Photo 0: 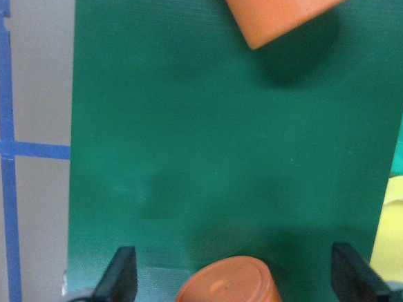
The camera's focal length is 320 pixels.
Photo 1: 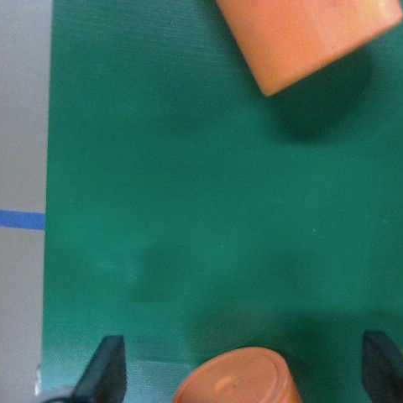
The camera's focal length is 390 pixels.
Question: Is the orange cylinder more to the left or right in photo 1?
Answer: Right.

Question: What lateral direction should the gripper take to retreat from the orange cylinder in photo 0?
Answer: Left.

